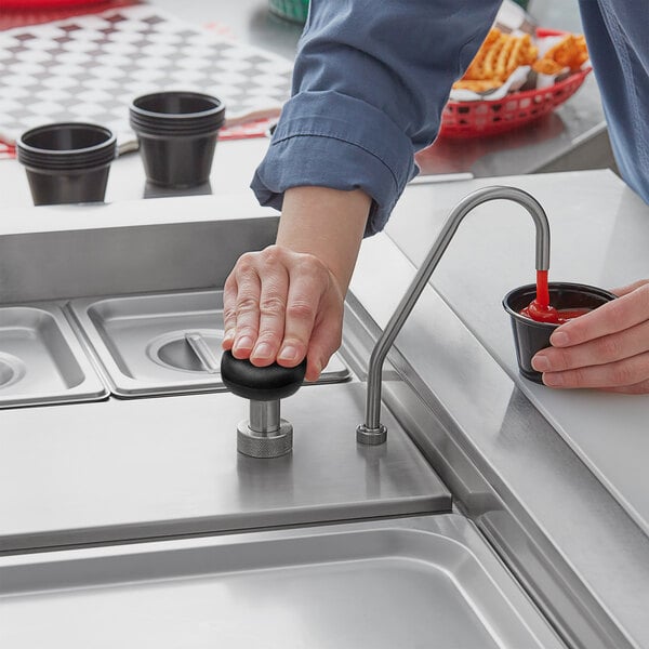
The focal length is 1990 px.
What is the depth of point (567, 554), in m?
1.129
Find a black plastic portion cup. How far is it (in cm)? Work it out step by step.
Pixel: (543, 330)
Opposite edges: (514, 345), (586, 285)
Apparent size = √((586 - 514)² + (345 - 285)²) = 94 px
True size ≈ 6.1 cm
Distance = focal length × true size / apparent size = 1990 × 6.1 / 94 = 129.1 cm
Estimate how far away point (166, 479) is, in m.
1.259
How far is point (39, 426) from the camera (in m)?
1.316
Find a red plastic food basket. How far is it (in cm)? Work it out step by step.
Pixel: (506, 109)
Opposite edges: (439, 130), (590, 70)
Apparent size = √((590 - 439)² + (130 - 70)²) = 162 px
True size ≈ 16.0 cm
Distance = focal length × true size / apparent size = 1990 × 16.0 / 162 = 196.5 cm
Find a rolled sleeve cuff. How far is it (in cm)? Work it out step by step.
Pixel: (338, 154)
Opposite edges: (270, 145), (413, 162)
Apparent size = √((413 - 270)² + (162 - 145)²) = 144 px
True size ≈ 9.9 cm
Distance = focal length × true size / apparent size = 1990 × 9.9 / 144 = 136.8 cm
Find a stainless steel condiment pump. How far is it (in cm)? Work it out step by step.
Pixel: (421, 281)
Opposite edges: (356, 437), (516, 188)
Apparent size = √((516 - 356)² + (437 - 188)²) = 296 px
True size ≈ 18.7 cm
Distance = focal length × true size / apparent size = 1990 × 18.7 / 296 = 125.7 cm
